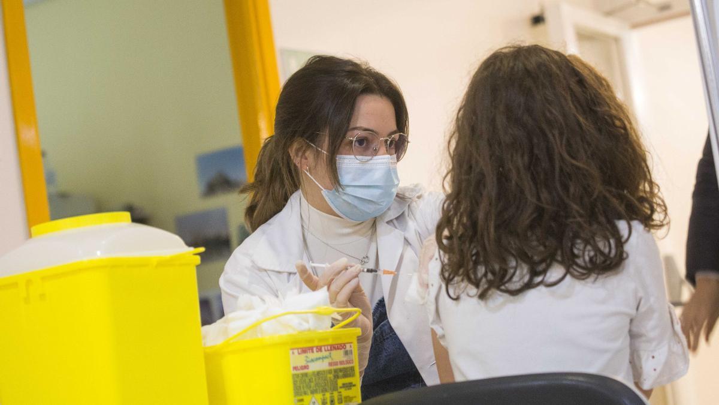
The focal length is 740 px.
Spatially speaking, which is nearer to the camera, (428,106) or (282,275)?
(282,275)

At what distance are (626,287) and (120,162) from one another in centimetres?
325

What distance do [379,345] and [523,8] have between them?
2790mm

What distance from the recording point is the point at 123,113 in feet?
12.6

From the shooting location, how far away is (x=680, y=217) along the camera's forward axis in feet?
14.8

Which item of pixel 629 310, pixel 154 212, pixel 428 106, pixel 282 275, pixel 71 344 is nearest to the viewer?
pixel 71 344

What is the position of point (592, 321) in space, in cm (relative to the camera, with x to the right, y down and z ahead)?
(33, 17, 106)

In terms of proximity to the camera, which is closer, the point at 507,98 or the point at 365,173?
the point at 507,98

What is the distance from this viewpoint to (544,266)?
1.08 meters

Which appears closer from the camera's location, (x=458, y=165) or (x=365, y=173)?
(x=458, y=165)

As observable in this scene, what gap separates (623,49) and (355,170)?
326 centimetres

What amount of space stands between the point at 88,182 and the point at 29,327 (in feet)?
10.5

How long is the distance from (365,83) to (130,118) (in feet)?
7.70

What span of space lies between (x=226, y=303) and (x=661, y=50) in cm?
404

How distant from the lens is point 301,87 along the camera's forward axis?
179cm

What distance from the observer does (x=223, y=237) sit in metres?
3.57

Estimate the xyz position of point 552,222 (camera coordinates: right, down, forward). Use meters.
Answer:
(0.28, 0.03, 1.09)

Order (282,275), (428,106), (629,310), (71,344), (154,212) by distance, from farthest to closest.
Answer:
(154,212)
(428,106)
(282,275)
(629,310)
(71,344)

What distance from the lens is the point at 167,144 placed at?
3742 mm

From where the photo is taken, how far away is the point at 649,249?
109 centimetres

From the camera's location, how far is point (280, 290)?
166 cm

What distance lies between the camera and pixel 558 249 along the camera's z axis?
42.5 inches

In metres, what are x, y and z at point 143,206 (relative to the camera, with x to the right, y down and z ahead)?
(-1.11, 0.02, 3.84)
